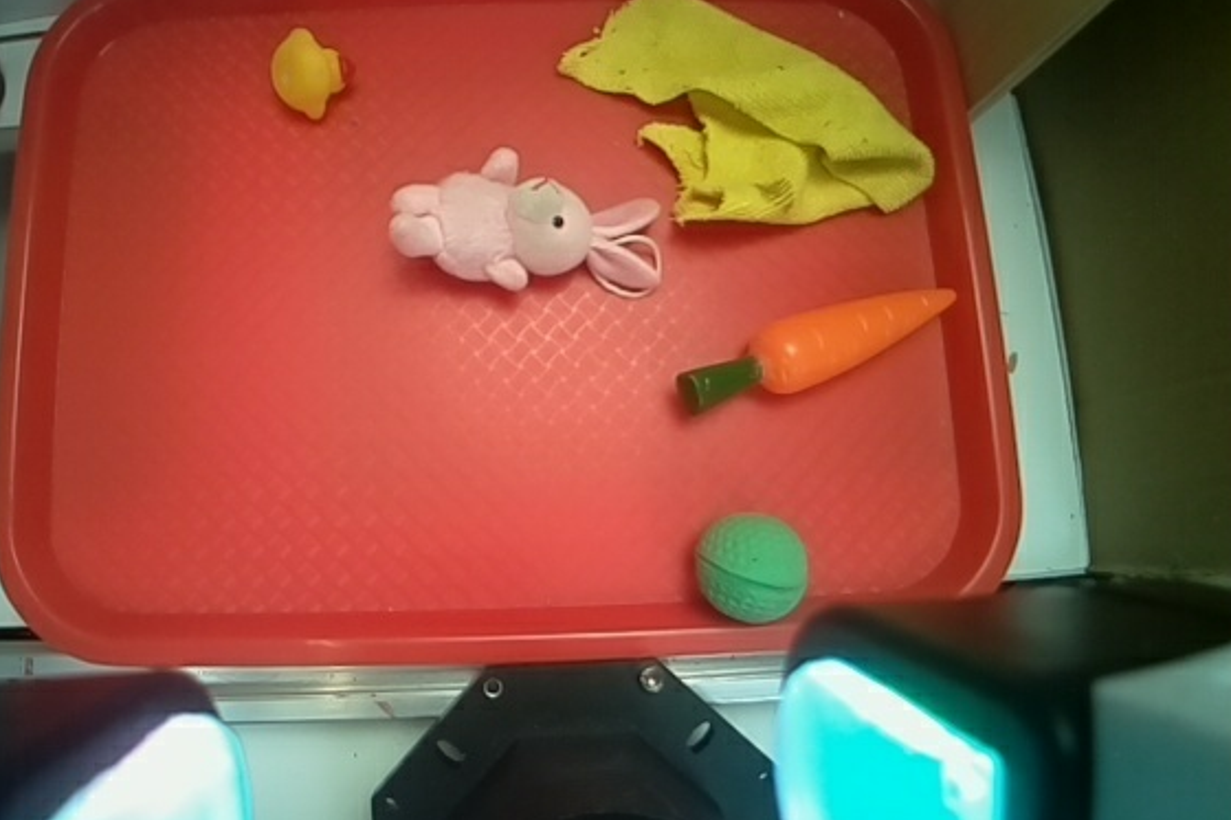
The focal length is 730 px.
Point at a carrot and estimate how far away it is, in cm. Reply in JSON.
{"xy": [818, 348], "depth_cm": 28.8}
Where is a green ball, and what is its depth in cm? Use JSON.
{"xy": [750, 566], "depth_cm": 26.6}
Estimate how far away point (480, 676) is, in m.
0.277
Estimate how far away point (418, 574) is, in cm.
29.7
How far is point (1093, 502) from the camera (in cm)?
31.0
